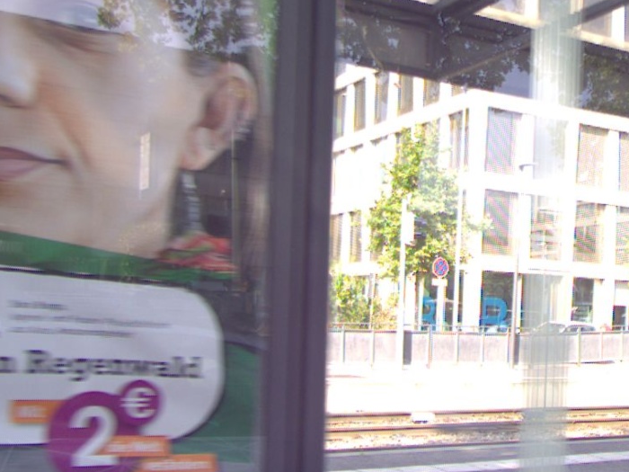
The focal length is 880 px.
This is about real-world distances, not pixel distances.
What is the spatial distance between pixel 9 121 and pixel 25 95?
60 millimetres

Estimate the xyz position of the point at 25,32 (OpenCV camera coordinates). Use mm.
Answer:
(-563, -378, 1898)

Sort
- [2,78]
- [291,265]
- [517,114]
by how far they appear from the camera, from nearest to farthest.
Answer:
[2,78] < [291,265] < [517,114]

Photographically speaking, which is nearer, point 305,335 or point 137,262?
point 137,262

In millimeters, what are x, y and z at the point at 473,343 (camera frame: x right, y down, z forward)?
(3648, 2377, 19894)

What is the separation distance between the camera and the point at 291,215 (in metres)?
2.01

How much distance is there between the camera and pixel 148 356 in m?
1.91

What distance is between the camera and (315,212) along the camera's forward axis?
213cm

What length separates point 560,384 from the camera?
7.79ft

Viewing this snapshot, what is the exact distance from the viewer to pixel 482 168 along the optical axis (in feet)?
137

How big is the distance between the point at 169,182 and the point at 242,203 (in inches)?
6.4

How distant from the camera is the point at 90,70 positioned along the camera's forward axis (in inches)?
76.9

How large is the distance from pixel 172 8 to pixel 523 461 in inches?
203

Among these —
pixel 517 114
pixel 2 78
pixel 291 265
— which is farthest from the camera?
pixel 517 114

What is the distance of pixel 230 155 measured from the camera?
2028 millimetres

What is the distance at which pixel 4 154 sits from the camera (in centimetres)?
185

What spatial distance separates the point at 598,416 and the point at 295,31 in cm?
1217

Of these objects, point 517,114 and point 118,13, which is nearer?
point 118,13

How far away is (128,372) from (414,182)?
3083 cm

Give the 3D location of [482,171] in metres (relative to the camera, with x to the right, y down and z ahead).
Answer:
(7.97, -2.90, 41.69)

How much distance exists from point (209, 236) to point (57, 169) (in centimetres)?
33

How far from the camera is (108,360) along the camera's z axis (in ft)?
6.33
